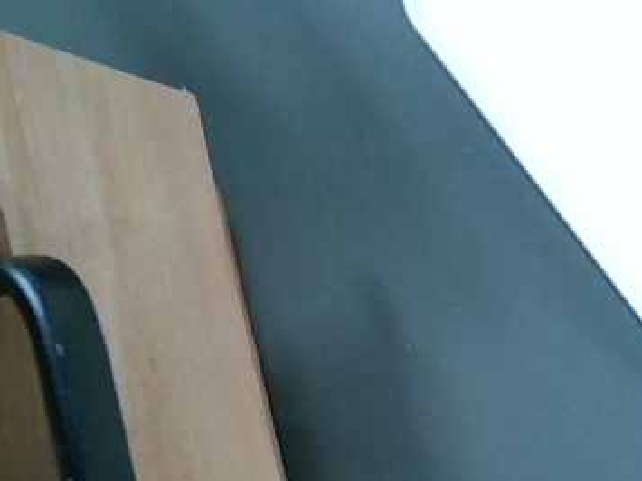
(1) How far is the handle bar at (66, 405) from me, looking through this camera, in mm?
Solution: About 129 millimetres
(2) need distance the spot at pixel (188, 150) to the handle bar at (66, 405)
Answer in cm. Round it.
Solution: About 17 centimetres
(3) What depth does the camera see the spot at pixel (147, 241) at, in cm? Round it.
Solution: About 24 centimetres
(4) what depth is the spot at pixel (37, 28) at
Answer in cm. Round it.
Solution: About 52 centimetres
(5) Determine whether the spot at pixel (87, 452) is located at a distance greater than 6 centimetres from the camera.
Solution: Yes
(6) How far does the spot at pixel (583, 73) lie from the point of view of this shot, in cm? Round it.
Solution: About 35 centimetres
